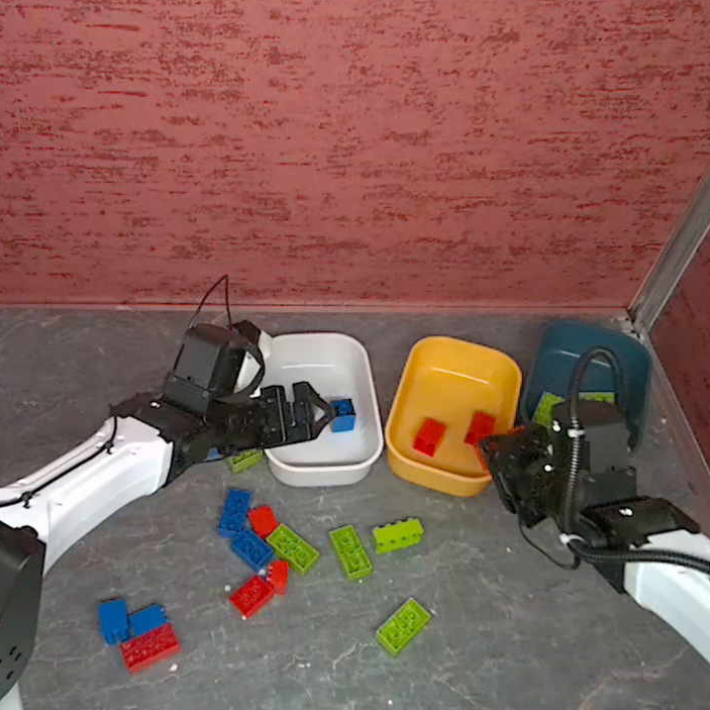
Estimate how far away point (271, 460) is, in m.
0.98
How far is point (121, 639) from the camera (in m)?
0.87
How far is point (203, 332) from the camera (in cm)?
71.9
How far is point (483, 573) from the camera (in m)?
0.94
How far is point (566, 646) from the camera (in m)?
0.89
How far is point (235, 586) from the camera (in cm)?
92.9
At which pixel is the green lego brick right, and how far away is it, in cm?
(408, 532), 95.5 cm
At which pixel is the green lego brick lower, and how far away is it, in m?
(402, 628), 0.882 m
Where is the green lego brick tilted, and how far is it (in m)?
(290, 544), 0.945 m
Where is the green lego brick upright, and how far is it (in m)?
(347, 543), 0.954 m
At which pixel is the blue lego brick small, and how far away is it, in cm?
(150, 618), 89.1 cm
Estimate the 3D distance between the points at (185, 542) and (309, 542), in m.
0.16
